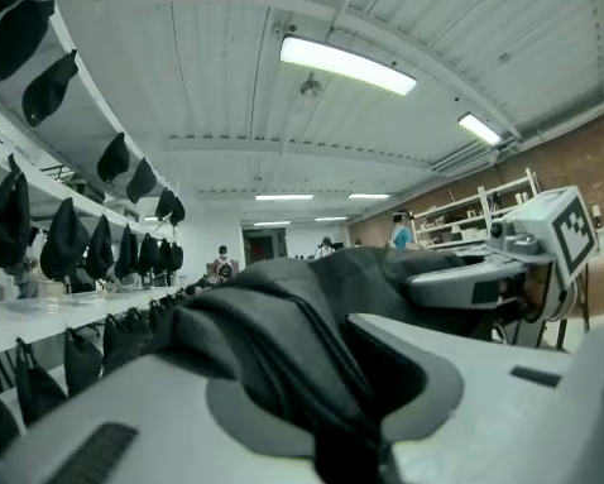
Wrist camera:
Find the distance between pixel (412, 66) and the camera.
Depth: 1.26 meters.
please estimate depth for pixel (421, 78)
It's 1.40 meters away.
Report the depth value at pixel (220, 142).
I'd say 2.39 meters.
